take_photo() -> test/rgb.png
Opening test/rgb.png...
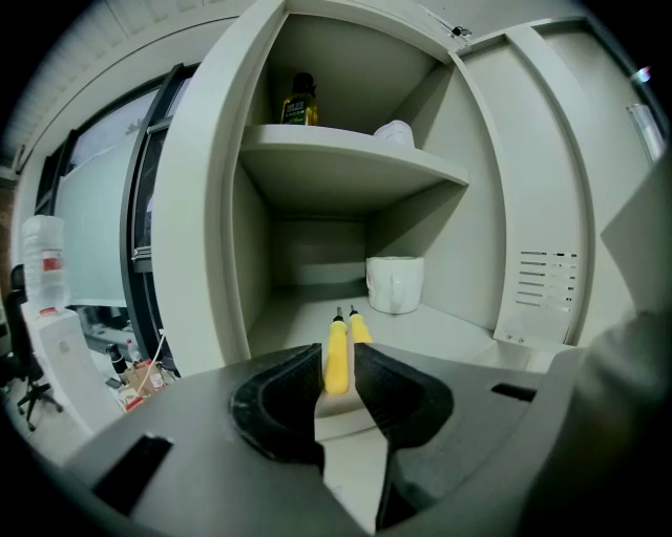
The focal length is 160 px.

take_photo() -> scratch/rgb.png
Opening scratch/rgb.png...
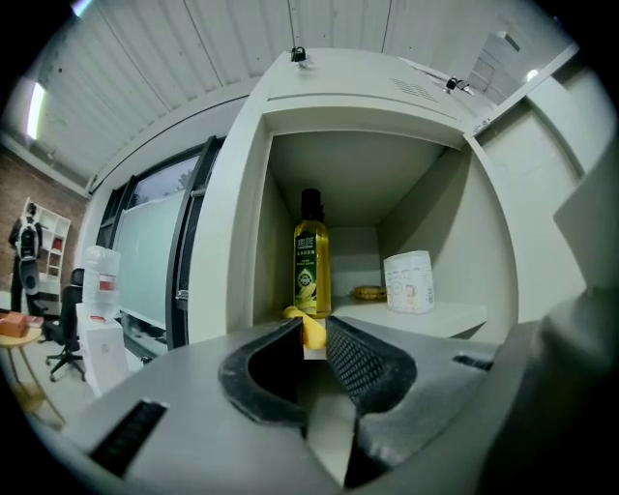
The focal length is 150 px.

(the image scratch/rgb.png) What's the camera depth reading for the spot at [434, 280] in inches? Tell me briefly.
Roughly 8.6 inches from the viewpoint.
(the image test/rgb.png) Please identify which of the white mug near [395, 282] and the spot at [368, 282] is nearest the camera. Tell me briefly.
Going with the white mug near [395, 282].
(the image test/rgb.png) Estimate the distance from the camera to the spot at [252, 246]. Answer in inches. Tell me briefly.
9.2 inches, roughly.
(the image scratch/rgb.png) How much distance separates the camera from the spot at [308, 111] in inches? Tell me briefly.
4.6 inches from the camera.
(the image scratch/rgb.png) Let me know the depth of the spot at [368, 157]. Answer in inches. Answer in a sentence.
The depth is 7.4 inches.
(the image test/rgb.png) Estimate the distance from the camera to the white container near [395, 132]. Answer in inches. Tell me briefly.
Estimated at 7.1 inches.
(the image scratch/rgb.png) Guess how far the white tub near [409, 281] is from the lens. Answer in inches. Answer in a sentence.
It's roughly 6.6 inches from the lens.
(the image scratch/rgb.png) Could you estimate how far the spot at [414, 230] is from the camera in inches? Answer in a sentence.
The depth is 11.1 inches.
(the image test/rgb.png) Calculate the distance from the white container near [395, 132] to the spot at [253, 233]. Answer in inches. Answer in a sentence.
It comes to 10.5 inches.
